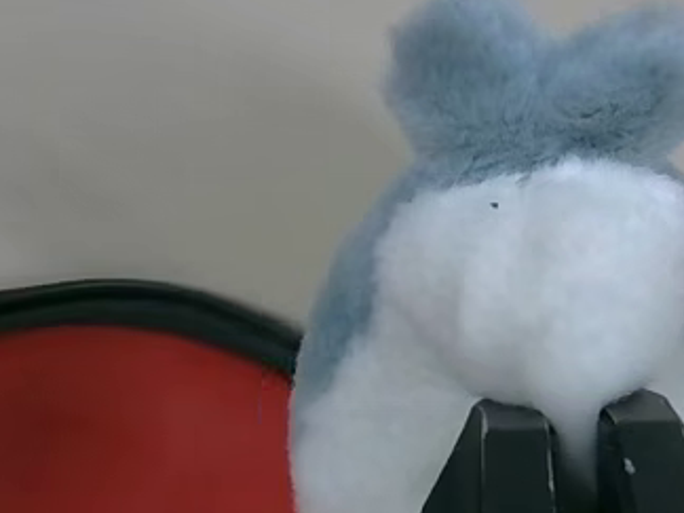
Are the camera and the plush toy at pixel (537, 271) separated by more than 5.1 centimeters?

yes

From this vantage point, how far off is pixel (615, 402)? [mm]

It's roughly 84 millimeters from the lens.

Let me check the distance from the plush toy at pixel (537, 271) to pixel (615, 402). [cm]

Approximately 1.6 centimeters.

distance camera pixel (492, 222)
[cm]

Roughly 9.3 centimeters from the viewpoint.

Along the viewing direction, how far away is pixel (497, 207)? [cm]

Approximately 9.4 centimeters.

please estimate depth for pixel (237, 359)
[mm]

Estimated at 179 millimeters.

